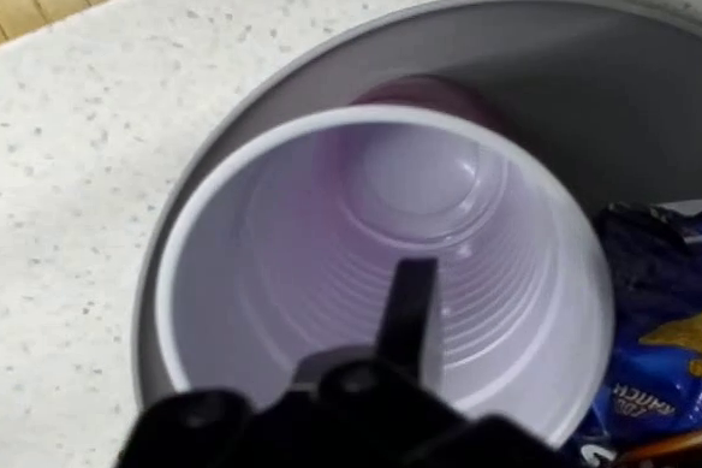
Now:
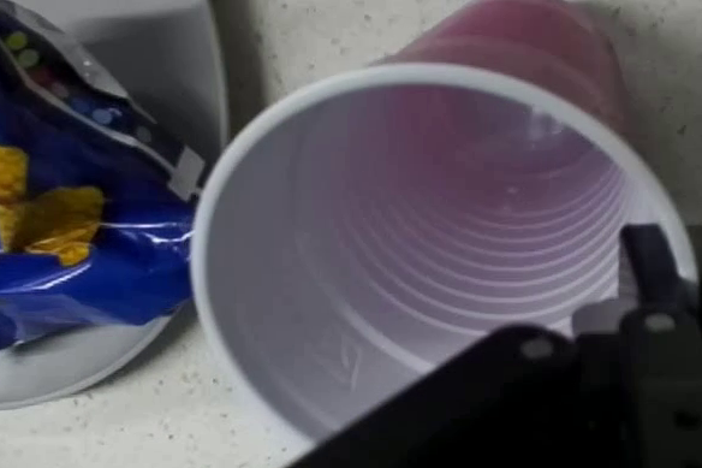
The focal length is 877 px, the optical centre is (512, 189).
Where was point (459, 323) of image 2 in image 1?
out of view
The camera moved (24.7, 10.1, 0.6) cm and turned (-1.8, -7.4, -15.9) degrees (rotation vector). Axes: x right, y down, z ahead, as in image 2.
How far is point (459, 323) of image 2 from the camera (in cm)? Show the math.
In image 1: out of view, so can't triangulate
Depth by eye ~ 20.7 cm
